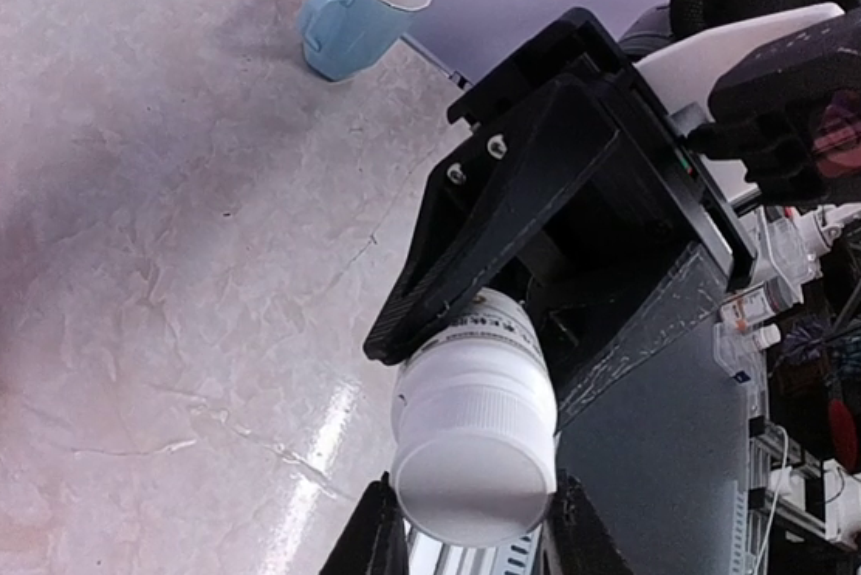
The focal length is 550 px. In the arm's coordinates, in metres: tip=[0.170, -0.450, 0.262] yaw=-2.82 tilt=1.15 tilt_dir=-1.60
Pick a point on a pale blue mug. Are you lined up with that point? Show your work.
Pale blue mug: at (350, 22)
Going straight down, the gripper lands at: (471, 503)
Error right in the image ~ 0.018 m (measured in the arm's xy plane; from this camera angle, the point appears left of the landing spot)
Error up in the image ~ 0.354 m
Image right, in the arm's axes = (cos(yaw), sin(yaw)) = (cos(-2.82), sin(-2.82)) = (-0.949, -0.316)
Image up, in the arm's axes = (-sin(yaw), cos(yaw)) = (0.316, -0.949)
Move = error right * image right + error up * image up = 0.018 * (-0.949, -0.316) + 0.354 * (0.316, -0.949) = (0.095, -0.342) m
Goal = tip + move = (0.170, -0.450) + (0.095, -0.342) = (0.265, -0.792) m
Length of the move = sqrt(0.095**2 + (-0.342)**2) = 0.355 m
Lined up (within 0.02 m)? 0.355 >= 0.02, so no
